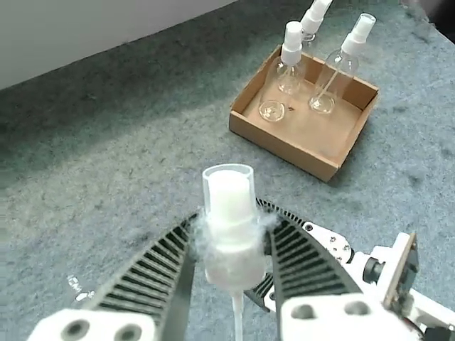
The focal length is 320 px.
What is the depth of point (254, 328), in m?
0.337
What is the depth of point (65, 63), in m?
0.476
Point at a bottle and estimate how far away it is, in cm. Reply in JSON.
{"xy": [338, 71], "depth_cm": 40.4}
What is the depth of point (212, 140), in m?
0.438
